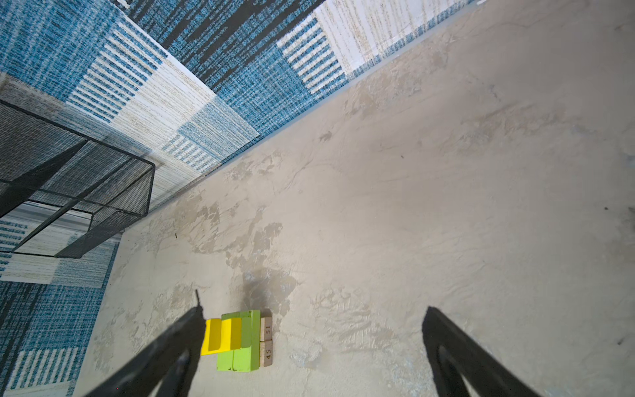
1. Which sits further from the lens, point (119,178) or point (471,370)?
point (119,178)
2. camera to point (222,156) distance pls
53.0 centimetres
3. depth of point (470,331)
18.9 centimetres
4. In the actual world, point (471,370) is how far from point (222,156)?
55.0 centimetres
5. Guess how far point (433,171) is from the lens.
25.2 centimetres
